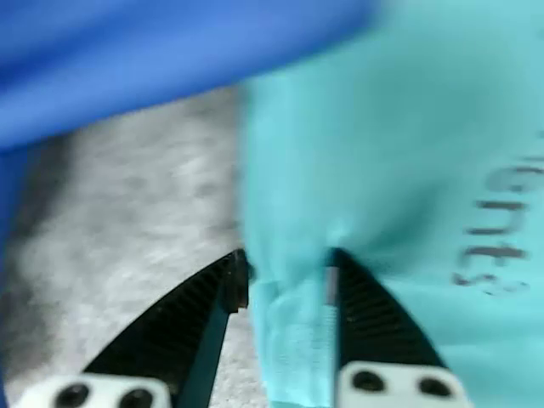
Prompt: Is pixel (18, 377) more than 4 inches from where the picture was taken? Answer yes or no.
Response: Yes.

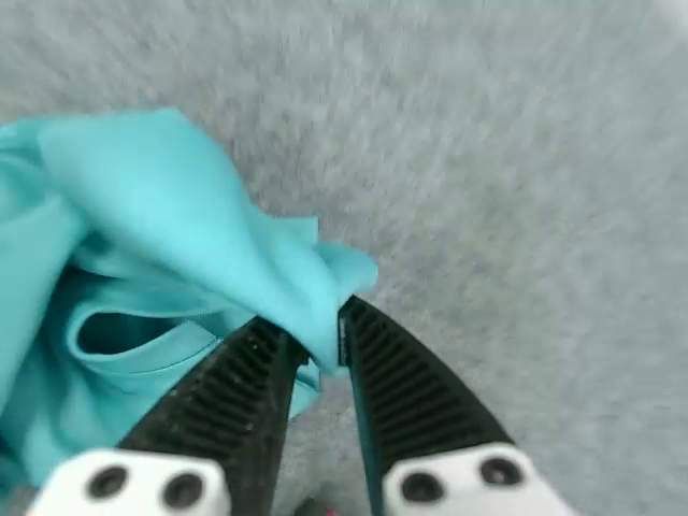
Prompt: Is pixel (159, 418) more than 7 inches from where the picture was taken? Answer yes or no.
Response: No.

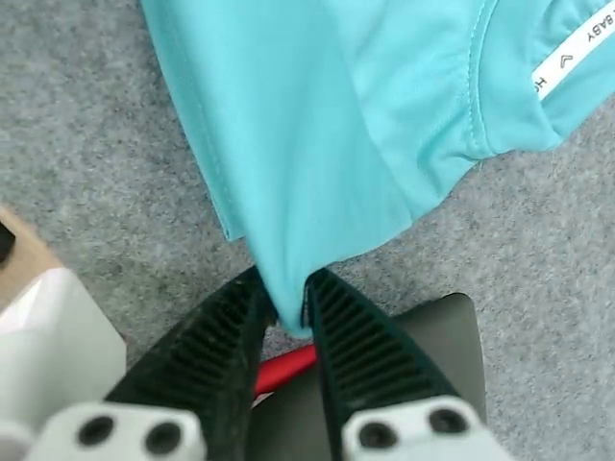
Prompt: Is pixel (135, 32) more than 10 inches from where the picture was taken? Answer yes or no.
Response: No.

